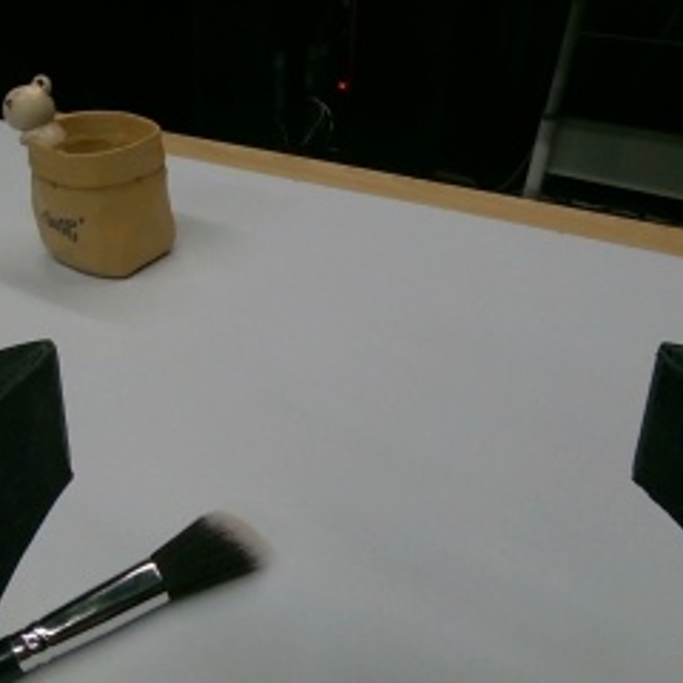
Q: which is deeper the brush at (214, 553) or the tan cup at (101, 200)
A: My answer is the tan cup.
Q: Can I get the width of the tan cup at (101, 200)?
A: Somewhere near 79 mm.
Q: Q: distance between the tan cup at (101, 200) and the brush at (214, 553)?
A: ~210 mm
